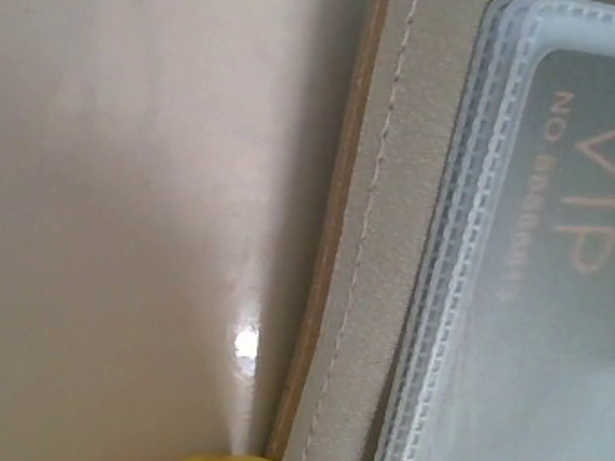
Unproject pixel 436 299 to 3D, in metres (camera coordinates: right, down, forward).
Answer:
(0.015, 0.008, 0.084)

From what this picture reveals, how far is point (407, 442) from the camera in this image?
0.090 metres

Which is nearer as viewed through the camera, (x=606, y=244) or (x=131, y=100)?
(x=131, y=100)

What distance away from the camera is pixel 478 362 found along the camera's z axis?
0.296 feet

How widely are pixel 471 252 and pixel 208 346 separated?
0.032 m

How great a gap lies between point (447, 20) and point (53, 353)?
54mm

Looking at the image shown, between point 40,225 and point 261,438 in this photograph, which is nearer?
point 40,225

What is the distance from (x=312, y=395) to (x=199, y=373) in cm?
1.3

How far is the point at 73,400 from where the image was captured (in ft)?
0.250

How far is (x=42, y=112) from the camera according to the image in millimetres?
65

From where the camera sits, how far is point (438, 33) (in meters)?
0.075

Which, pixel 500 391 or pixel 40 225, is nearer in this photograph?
pixel 40 225

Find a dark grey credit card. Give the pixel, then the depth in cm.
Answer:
[592,337], 9.8 cm

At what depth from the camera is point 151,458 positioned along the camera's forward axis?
8.3 centimetres

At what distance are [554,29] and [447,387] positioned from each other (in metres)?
0.043

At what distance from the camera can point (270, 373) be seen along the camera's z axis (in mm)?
87

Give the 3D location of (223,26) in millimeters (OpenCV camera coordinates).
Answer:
(-8, -20, 70)

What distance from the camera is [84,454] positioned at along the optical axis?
3.11 inches
